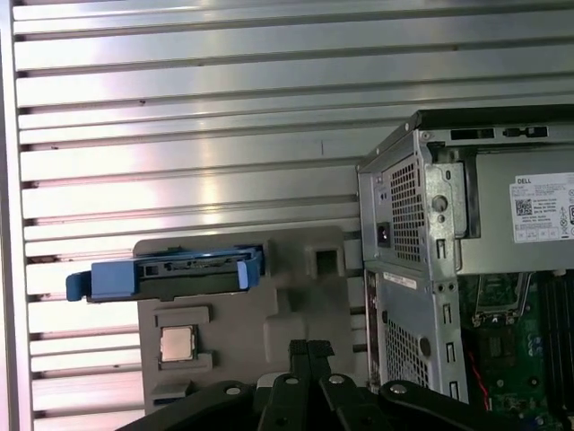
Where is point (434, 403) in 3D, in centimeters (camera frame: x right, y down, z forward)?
(4.3, 5.2, 10.0)

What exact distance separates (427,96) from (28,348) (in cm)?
50.5

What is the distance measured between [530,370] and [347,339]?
18.9cm

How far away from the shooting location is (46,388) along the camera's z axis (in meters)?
0.367

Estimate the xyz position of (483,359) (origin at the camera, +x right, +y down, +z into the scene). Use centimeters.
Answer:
(20.3, 14.2, 35.9)

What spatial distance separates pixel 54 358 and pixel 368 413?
0.395m

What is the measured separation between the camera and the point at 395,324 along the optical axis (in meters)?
0.280

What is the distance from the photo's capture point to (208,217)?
1.243 ft

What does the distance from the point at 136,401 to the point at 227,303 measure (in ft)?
0.467

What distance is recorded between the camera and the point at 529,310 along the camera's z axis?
363 mm

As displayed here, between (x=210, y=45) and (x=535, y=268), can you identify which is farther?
(x=210, y=45)

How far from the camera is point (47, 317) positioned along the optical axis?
1.216 ft

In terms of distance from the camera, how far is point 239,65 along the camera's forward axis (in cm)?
38.7

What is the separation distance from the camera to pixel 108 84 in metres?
0.383

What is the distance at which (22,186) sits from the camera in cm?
37.6

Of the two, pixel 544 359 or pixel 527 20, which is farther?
pixel 527 20

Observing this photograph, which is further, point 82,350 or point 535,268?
point 82,350

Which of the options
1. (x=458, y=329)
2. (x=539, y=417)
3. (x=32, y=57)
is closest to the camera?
(x=458, y=329)

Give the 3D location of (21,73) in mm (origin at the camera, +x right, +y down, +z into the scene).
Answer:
(-287, -159, 383)

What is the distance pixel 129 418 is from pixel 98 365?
65 millimetres

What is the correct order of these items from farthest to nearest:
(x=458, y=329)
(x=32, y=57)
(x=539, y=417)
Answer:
(x=32, y=57)
(x=539, y=417)
(x=458, y=329)

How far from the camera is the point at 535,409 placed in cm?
35.8

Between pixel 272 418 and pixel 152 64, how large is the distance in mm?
397
